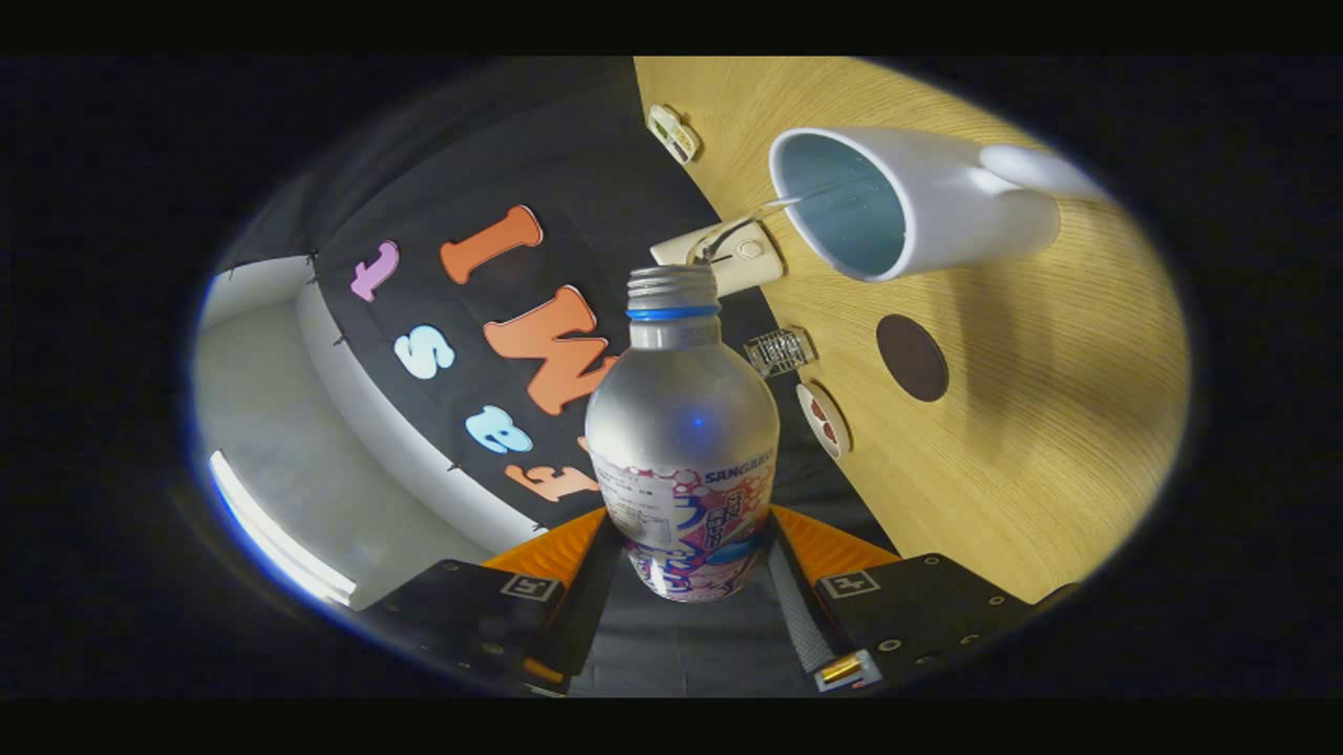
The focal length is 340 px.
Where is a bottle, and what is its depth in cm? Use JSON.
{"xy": [683, 412], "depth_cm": 9.4}
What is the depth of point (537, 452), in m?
1.11
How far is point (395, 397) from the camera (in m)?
0.87
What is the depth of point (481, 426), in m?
1.00
